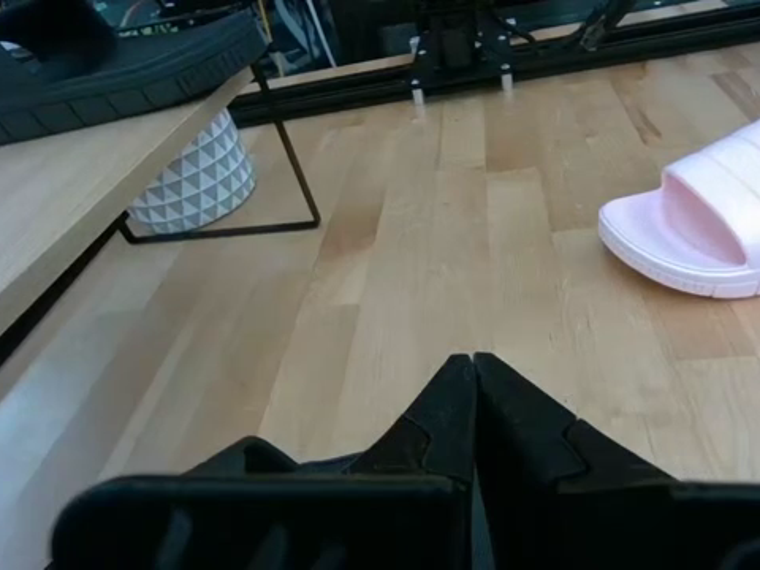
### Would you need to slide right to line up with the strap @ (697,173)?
yep

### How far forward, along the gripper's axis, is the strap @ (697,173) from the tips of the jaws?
around 22.8 centimeters

